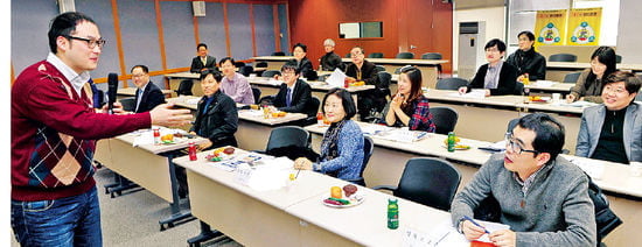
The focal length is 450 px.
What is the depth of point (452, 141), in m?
3.41
